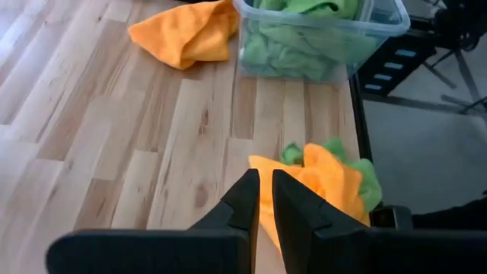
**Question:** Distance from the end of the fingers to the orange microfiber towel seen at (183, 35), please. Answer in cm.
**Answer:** 39.3

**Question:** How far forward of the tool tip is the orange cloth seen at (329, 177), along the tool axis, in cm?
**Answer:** 15.9

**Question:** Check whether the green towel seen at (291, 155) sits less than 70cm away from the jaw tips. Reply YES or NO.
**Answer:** YES.

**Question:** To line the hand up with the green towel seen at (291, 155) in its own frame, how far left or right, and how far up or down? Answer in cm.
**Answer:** right 6.1 / down 10.0

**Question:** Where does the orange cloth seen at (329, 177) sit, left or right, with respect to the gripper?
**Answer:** right

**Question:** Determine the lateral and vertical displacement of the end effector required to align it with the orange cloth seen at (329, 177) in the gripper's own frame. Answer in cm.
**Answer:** right 8.7 / down 8.5

